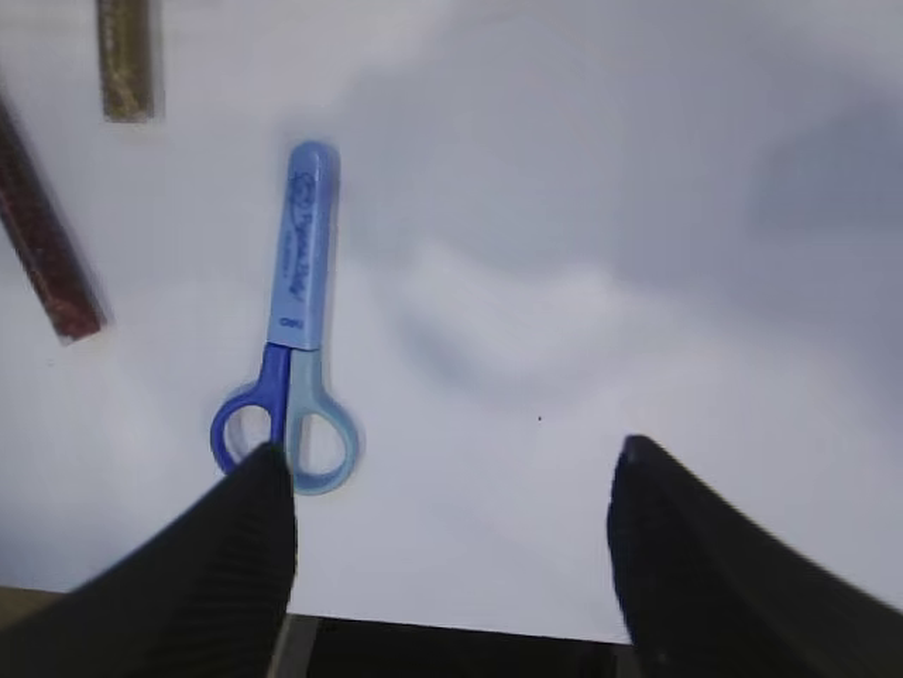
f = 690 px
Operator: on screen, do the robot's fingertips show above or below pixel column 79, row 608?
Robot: above
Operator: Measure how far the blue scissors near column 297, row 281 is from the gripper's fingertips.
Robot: 0.125 metres
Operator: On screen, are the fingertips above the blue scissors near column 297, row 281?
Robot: no
